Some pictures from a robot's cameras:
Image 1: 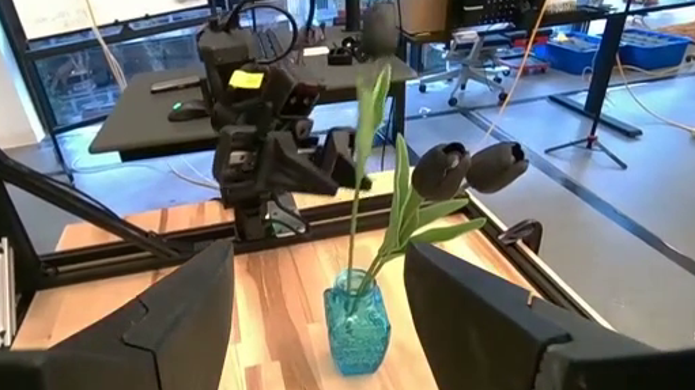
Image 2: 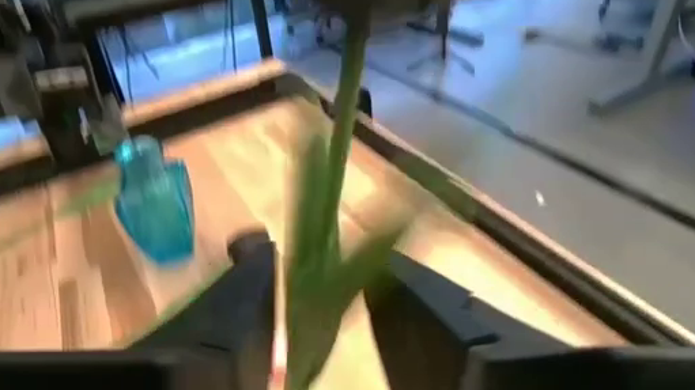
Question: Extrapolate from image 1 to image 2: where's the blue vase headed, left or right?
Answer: Left

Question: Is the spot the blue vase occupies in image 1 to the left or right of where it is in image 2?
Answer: Right

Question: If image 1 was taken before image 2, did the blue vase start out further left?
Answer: No

